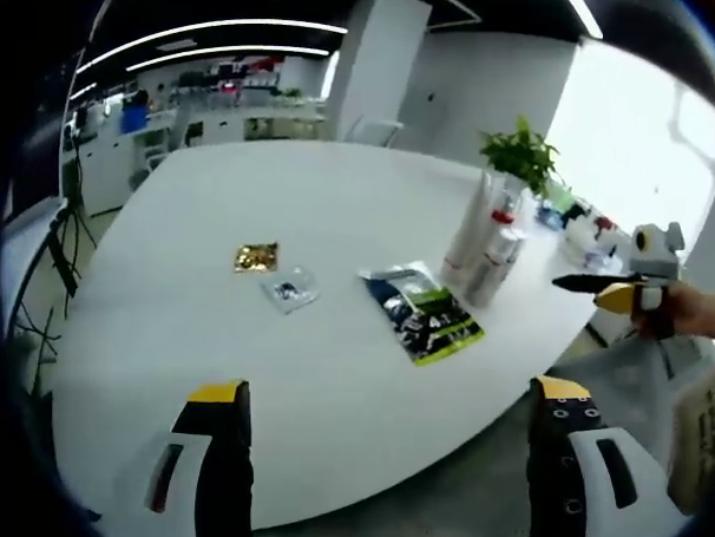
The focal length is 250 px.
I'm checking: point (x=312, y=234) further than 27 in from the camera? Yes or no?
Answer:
No
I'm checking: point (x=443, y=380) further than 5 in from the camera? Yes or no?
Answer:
Yes
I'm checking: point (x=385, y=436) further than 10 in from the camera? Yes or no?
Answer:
No
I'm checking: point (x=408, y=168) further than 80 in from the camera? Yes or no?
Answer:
No
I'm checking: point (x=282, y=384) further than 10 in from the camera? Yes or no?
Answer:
No
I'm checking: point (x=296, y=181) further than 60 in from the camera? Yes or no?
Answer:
No
